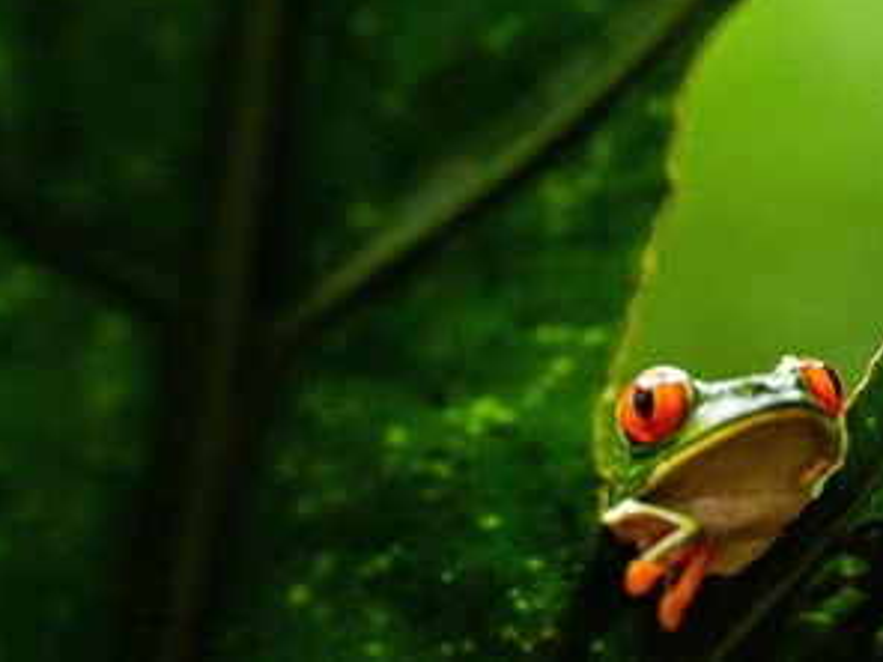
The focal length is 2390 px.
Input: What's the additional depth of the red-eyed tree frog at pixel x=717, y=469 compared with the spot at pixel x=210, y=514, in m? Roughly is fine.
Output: 0.04
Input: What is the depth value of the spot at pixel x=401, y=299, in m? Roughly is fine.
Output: 0.15
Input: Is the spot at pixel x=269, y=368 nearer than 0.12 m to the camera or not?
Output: No
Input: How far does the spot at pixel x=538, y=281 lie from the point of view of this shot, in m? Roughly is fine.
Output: 0.16
